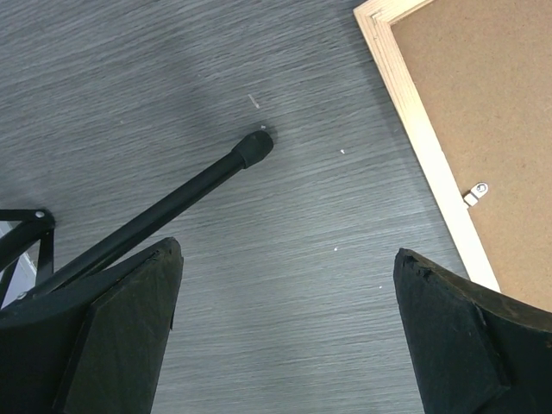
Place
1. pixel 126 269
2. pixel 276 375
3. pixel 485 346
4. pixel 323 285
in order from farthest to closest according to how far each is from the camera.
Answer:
1. pixel 276 375
2. pixel 323 285
3. pixel 126 269
4. pixel 485 346

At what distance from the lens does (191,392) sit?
1.195 ft

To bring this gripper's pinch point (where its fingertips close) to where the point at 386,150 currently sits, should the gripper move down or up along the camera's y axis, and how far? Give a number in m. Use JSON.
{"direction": "up", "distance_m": 0.056}

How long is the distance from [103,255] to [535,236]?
26.5 centimetres

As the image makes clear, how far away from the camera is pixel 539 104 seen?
0.21 m

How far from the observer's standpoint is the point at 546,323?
0.228 feet

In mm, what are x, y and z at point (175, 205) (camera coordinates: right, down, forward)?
(-56, -1, 214)

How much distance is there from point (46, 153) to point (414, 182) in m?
0.28

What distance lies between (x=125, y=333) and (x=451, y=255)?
0.23 metres

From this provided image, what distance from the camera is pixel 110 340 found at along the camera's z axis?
0.09m

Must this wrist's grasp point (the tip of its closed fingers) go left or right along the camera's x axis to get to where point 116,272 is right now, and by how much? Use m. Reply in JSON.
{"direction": "left", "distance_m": 0.051}

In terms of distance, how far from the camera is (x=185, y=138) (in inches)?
10.60

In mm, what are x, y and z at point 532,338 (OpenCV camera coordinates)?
(44, 23, 61)

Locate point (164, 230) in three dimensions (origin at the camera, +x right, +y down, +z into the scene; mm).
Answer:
(-89, 19, 302)

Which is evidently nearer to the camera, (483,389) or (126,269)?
(483,389)

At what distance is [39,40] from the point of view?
267 millimetres

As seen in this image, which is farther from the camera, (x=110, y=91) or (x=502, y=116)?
(x=110, y=91)

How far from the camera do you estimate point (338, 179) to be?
0.837 ft

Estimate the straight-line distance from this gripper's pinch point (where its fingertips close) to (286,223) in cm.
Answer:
12.7

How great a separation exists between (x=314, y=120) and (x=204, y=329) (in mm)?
205

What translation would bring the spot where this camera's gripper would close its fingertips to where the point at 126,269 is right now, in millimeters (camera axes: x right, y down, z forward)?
(-50, 0, -36)

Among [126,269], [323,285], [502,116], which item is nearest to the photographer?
[126,269]

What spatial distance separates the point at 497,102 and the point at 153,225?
0.21 metres

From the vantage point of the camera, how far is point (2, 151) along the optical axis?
1.011 feet

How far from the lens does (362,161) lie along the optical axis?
247 mm

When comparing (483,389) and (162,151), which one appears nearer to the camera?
(483,389)

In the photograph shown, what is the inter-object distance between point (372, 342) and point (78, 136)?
28.0cm
